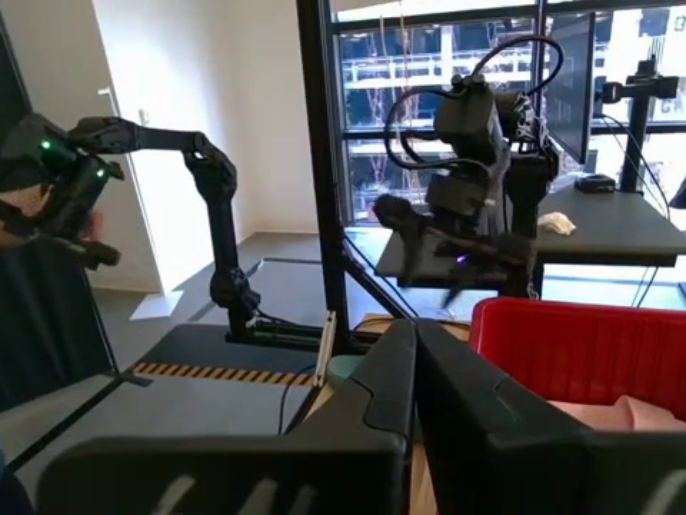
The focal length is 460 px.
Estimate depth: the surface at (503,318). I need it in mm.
approximately 762 mm
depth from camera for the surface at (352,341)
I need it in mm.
approximately 1008 mm
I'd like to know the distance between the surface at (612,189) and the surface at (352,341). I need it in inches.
approximately 42.5 in
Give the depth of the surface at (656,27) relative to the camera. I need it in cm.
approximately 320.2 cm
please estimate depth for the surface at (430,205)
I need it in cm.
approximately 51.5 cm
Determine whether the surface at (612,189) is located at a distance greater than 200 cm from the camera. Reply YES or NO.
NO
